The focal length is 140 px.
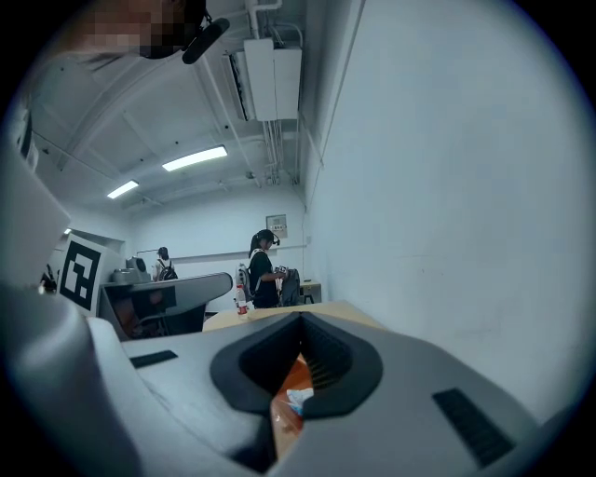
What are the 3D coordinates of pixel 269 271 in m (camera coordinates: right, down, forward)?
(-0.310, 0.292, 1.376)

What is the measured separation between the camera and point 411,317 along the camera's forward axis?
1.351ft

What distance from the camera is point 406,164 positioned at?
38.6cm

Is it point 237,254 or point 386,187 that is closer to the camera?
point 386,187

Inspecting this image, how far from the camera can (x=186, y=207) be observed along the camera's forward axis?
3.35m

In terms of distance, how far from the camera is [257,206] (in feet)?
11.01

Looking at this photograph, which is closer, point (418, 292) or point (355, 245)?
point (418, 292)

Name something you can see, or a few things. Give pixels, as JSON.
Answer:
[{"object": "box", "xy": [297, 378]}, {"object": "wad", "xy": [298, 401]}]

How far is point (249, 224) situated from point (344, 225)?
9.066 feet

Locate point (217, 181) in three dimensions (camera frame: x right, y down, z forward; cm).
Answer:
(-196.9, -144.9, 291.2)

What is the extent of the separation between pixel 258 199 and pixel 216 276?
3.55m

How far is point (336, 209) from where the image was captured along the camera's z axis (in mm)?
1215

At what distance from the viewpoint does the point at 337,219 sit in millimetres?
1211

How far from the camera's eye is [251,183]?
339.3cm

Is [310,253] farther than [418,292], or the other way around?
[310,253]

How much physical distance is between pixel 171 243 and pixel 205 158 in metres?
2.91

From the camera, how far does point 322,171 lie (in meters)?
1.50

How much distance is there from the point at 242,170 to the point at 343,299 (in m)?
3.31
